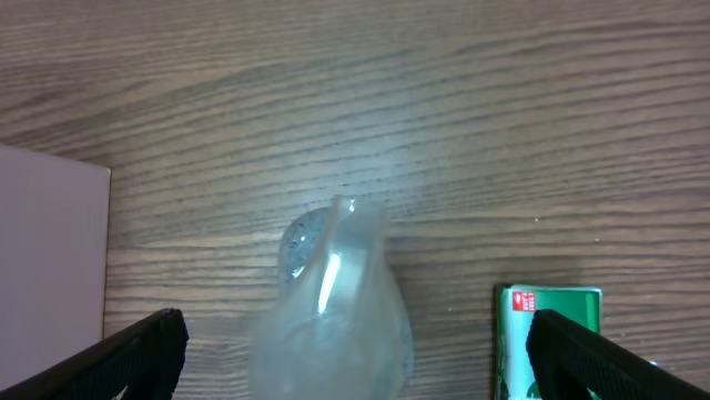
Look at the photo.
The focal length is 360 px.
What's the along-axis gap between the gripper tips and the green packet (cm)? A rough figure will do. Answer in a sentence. The green packet is 9 cm ahead.
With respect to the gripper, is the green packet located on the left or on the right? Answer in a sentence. I'm going with right.
